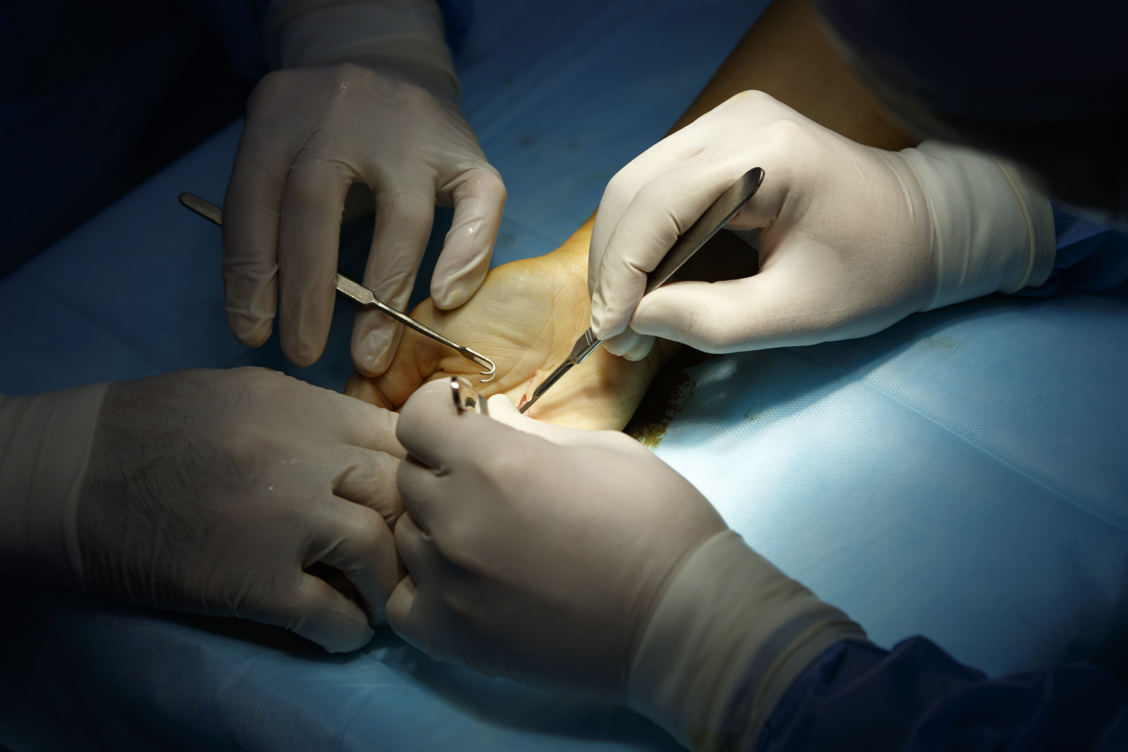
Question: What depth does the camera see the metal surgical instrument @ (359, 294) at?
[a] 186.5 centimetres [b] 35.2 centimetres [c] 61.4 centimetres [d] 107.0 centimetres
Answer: b

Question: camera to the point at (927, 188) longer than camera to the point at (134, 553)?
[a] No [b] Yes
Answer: b

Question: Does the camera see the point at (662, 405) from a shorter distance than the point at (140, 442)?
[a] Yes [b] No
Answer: b

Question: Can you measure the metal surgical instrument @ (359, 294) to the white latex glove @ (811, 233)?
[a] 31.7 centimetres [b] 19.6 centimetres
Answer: b

